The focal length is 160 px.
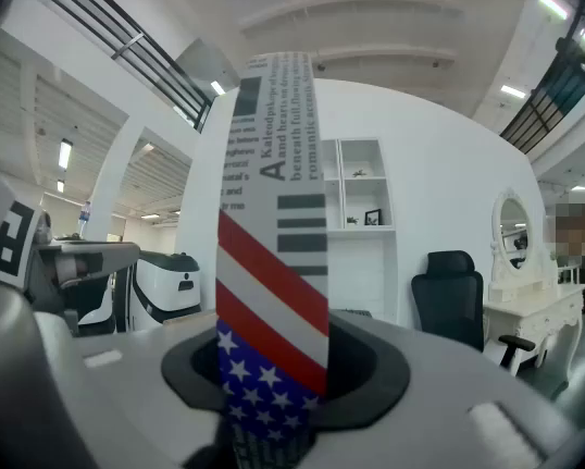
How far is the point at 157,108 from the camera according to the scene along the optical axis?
1.249 meters

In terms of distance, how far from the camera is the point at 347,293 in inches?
41.09

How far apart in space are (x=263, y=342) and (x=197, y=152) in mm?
2505

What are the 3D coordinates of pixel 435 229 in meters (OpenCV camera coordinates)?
(0.984, -0.031, 0.932)

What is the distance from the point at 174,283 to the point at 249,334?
129.2 cm

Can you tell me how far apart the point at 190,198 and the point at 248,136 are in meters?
2.062

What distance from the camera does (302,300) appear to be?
6.3 centimetres

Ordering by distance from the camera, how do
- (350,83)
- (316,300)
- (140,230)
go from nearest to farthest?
(316,300)
(350,83)
(140,230)

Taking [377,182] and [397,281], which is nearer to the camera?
[397,281]

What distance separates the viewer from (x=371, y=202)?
110.6 centimetres

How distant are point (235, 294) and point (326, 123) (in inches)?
67.55

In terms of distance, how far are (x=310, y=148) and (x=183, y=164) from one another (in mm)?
2899

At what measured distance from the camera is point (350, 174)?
3.839 ft

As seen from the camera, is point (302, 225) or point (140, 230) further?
point (140, 230)

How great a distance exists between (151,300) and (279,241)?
1.324 meters

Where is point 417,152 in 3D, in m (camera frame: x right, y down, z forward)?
(1.010, -0.648, 1.064)

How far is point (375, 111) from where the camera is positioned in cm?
124.0

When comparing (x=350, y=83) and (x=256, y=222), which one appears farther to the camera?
(x=350, y=83)

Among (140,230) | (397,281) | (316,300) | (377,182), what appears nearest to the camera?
(316,300)

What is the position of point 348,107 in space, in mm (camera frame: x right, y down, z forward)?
(564, -1251, 1333)

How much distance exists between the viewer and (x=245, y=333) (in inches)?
2.44

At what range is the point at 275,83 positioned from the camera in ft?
0.264

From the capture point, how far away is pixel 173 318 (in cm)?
96.1
